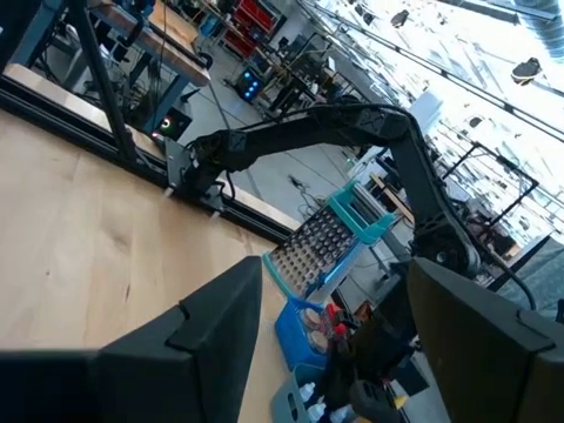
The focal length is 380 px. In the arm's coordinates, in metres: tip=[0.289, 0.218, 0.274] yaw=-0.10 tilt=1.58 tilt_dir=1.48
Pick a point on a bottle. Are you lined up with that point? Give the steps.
Bottle: pixel (307, 389)
Where the gripper would land, going straight down: below the picture
Error right in the picture ≈ 0.195 m
Error up in the picture ≈ 0.278 m
Picture right, in the arm's axes = (cos(yaw), sin(yaw)) = (cos(-0.10), sin(-0.10)) = (0.995, -0.100)
Picture up, in the arm's axes = (-sin(yaw), cos(yaw)) = (0.100, 0.995)
Move = error right · picture right + error up · picture up = 0.195 · (0.995, -0.100) + 0.278 · (0.100, 0.995) = (0.222, 0.257) m
New position = tip + move = (0.289, 0.218) + (0.222, 0.257) = (0.511, 0.475) m
Length of the move = √(0.222² + 0.257²) = 0.340 m
Lined up (within 0.02 m)? 0.340 ≥ 0.02, so no
